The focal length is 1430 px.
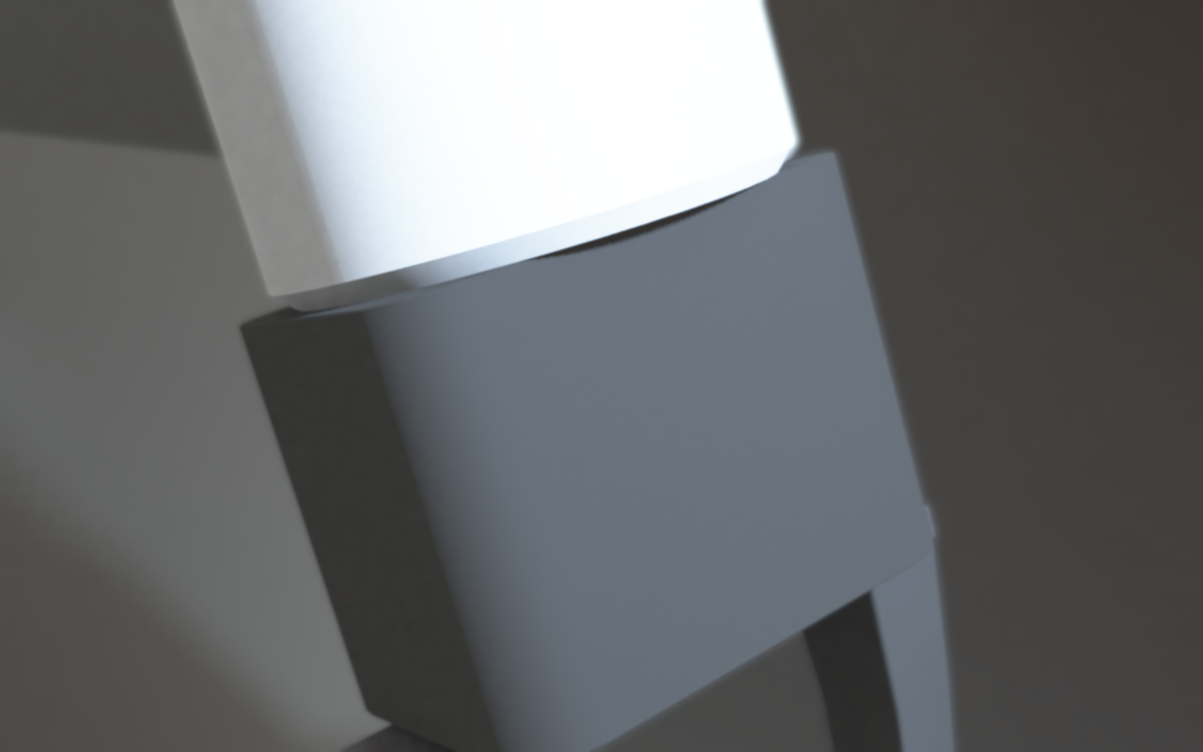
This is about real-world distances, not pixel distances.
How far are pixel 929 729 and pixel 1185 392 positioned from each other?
2.058 meters

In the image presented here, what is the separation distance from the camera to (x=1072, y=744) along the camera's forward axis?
5.170 ft

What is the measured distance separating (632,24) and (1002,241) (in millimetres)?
2449

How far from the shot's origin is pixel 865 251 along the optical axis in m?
2.481

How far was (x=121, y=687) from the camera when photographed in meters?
0.434

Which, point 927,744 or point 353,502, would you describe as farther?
point 927,744

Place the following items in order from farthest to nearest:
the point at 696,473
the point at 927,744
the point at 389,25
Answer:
the point at 927,744, the point at 696,473, the point at 389,25

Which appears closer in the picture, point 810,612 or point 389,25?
point 389,25

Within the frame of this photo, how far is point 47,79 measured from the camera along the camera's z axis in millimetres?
3179

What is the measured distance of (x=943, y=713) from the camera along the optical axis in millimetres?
230

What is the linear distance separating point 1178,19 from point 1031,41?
393 millimetres

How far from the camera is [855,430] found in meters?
0.195

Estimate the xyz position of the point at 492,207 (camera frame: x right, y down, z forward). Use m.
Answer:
(-0.012, -0.019, 0.162)

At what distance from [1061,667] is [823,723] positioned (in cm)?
29.8

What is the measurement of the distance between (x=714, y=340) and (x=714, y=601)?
33mm

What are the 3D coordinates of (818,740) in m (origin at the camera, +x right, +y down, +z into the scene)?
(0.240, 0.404, 1.587)

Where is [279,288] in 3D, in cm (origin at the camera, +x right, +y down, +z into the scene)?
(-4.1, -1.1, 18.2)

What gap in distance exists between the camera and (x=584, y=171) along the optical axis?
162mm

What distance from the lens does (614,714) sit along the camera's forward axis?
172 mm

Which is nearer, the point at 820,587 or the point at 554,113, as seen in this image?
the point at 554,113

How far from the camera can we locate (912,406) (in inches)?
82.75

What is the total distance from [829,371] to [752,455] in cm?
1.7

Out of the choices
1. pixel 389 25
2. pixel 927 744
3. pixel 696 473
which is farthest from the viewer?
pixel 927 744
